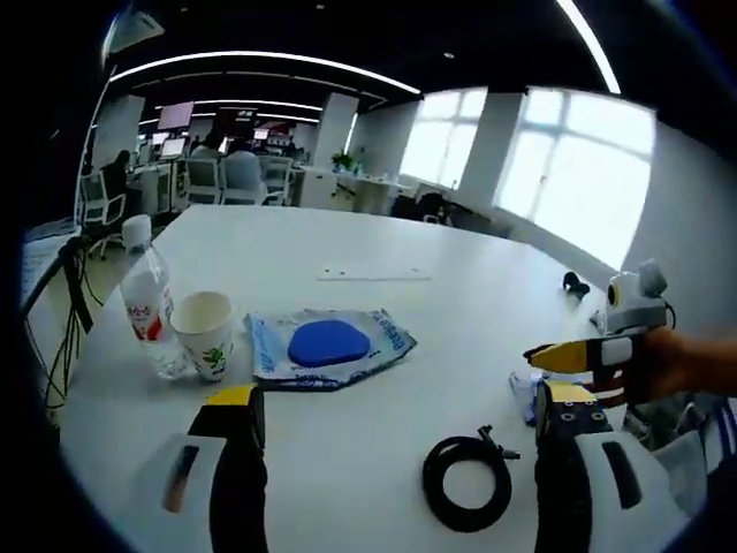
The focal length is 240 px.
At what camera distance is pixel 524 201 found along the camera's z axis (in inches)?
95.48

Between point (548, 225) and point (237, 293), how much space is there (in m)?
2.761

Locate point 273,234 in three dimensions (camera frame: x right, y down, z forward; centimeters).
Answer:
(-33.3, -13.9, 61.5)

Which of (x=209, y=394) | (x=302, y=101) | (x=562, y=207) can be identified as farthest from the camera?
(x=302, y=101)

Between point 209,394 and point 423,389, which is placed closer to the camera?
point 209,394

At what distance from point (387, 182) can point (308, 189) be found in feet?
3.609

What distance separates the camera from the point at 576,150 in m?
1.738

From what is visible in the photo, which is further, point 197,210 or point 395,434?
point 197,210

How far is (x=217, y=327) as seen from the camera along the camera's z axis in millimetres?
181

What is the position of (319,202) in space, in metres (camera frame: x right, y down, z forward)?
(-0.961, -1.080, 2.989)

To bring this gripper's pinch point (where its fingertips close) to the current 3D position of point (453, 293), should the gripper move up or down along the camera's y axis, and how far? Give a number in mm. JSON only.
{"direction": "up", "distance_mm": 29}

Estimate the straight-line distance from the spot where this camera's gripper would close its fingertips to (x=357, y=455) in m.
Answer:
0.137

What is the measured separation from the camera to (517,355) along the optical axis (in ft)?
1.340

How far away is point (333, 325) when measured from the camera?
1.107ft

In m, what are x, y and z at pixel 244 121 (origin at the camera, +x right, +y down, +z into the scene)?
(-1.833, -2.015, 2.100)

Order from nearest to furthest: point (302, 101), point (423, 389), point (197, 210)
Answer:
1. point (423, 389)
2. point (197, 210)
3. point (302, 101)

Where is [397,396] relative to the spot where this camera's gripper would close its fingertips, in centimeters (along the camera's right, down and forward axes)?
(0.9, 8.6, 14.9)

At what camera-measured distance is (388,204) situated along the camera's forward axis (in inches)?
124.21

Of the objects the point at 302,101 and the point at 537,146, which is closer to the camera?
the point at 537,146

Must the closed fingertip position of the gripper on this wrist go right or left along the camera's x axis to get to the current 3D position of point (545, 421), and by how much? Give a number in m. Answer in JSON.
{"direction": "right", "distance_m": 0.065}

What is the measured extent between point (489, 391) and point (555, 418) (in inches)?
10.88

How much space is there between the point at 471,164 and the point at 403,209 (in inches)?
49.32

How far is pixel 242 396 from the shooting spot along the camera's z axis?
8.2 centimetres

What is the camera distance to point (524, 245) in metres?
1.679

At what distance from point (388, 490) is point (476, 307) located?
0.449 metres

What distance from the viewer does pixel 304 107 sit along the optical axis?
4614 millimetres

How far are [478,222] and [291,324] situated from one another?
2.493 meters
